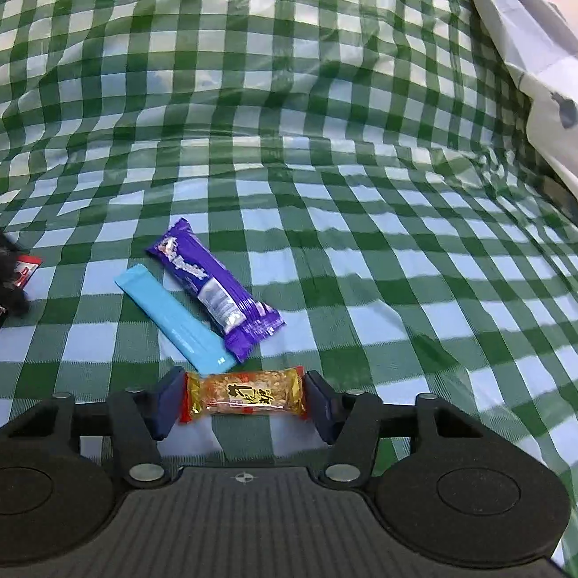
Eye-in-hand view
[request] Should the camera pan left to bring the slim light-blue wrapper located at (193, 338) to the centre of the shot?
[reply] Yes.
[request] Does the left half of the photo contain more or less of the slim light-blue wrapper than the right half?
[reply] More.
